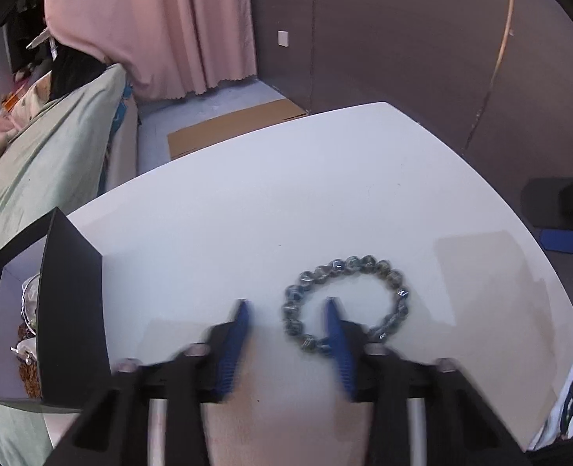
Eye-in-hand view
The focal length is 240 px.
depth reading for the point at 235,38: 106 centimetres
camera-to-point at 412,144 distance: 21 centimetres
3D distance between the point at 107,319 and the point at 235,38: 155 centimetres
